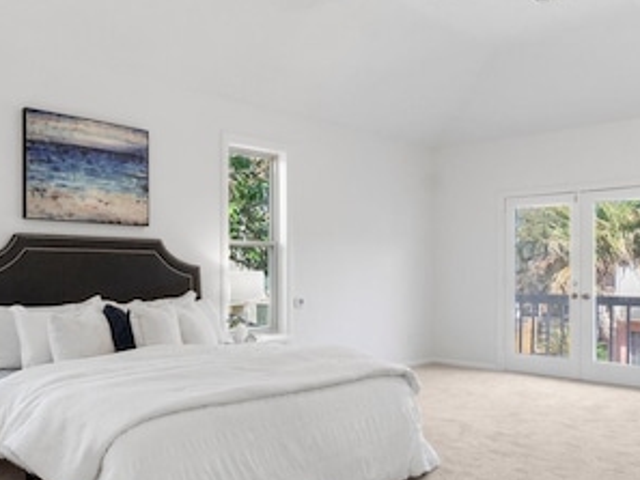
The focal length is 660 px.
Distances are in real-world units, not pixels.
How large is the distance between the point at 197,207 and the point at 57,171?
4.08ft

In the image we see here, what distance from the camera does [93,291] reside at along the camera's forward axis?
438 cm

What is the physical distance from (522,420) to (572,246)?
2.54 meters

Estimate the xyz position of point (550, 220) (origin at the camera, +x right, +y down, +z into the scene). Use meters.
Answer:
(2.33, -0.18, 7.19)

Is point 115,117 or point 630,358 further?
point 630,358

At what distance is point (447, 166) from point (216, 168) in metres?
3.37

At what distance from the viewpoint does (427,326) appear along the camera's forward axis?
25.6ft

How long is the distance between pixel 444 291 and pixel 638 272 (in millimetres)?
1964

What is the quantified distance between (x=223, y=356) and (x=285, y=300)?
2.42 metres

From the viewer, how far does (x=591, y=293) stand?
6894 mm

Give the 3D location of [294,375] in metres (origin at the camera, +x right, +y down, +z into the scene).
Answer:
(-0.14, 0.67, 3.20)

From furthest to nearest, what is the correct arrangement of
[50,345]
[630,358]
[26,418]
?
[630,358] → [50,345] → [26,418]

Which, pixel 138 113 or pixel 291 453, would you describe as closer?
pixel 291 453

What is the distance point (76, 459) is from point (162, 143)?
10.2 feet

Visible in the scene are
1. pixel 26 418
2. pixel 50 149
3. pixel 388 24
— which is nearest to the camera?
pixel 26 418

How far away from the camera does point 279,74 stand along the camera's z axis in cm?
549

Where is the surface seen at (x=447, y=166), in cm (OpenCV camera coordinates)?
(141, -82, 789)

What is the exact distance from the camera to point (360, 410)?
332cm

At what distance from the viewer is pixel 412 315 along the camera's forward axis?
755cm

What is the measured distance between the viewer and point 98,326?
3820mm

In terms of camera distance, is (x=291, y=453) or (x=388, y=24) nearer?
(x=291, y=453)

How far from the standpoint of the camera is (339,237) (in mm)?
6607

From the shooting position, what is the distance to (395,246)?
7323 millimetres
